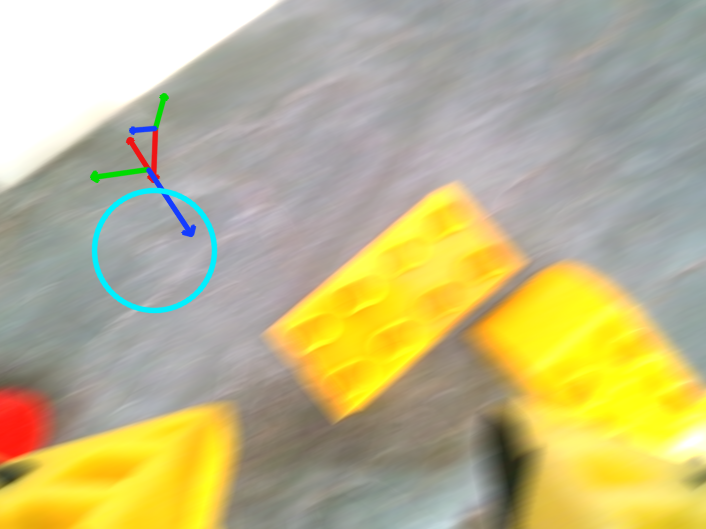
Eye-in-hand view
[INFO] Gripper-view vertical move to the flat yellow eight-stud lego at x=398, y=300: Up
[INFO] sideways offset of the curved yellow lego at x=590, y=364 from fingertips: Right by 6 centimetres
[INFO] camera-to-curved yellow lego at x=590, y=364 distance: 11 centimetres
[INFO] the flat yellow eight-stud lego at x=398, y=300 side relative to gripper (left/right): Right
